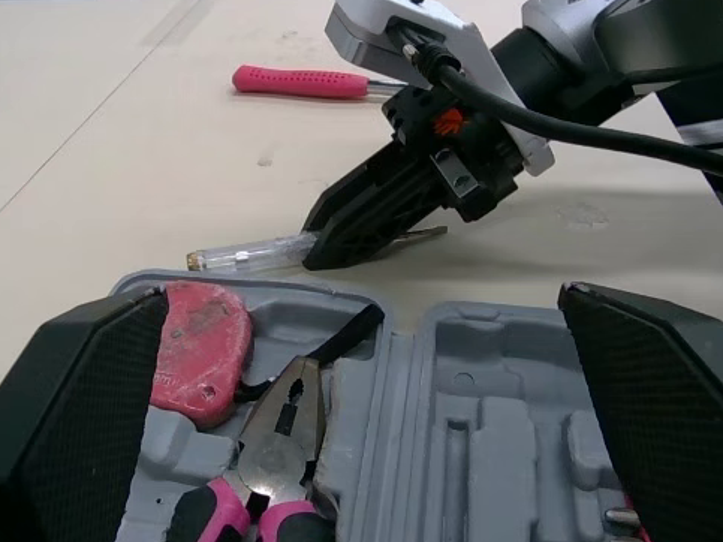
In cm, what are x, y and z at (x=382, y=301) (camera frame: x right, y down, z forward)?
(0.8, 1.2, 23.4)

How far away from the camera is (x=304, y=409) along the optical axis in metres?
0.198

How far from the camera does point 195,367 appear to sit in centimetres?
20.8

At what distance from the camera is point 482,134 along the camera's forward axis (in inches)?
8.90

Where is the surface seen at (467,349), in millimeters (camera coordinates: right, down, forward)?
(40, 30, 228)

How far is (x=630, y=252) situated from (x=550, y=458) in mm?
123

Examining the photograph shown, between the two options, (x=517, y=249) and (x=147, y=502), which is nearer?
(x=147, y=502)

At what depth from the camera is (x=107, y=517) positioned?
0.243 feet

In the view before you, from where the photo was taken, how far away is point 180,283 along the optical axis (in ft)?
0.777

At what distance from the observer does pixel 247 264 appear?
0.261 meters

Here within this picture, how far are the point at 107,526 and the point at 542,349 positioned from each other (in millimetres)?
181

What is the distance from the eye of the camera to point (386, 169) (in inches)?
9.70

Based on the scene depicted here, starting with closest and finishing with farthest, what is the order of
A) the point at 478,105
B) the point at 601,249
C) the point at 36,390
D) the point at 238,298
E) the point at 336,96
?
1. the point at 36,390
2. the point at 478,105
3. the point at 238,298
4. the point at 601,249
5. the point at 336,96

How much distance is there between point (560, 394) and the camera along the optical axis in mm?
214

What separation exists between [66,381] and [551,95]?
212 millimetres

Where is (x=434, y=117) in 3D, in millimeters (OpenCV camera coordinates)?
(27, -57, 220)

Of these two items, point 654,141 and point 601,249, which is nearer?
point 654,141

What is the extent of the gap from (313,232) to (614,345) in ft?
0.627

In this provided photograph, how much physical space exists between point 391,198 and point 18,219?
0.210 m

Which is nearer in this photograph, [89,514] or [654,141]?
[89,514]

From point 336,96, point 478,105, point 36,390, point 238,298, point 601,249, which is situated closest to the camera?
point 36,390

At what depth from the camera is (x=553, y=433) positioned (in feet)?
0.659

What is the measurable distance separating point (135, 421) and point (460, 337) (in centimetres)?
15.8
